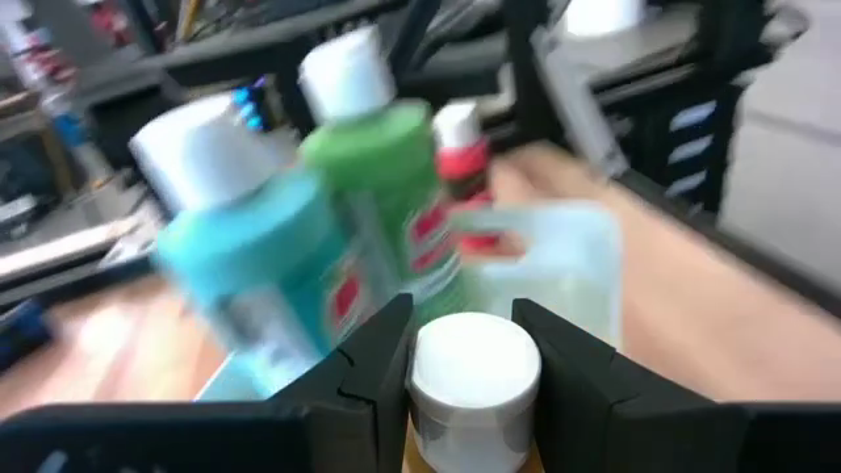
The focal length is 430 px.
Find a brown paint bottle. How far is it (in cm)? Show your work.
Position in the image: (475, 375)
Endpoints: (409, 392), (536, 392)
Span in pixels = 536 − 409 = 127 px
Physical span ≈ 2.4 cm
Distance = focal length × physical span ÷ span in pixels = 430 × 2.4 ÷ 127 = 8.1 cm
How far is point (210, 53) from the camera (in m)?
0.67
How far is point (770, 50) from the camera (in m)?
0.45
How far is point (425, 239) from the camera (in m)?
0.16
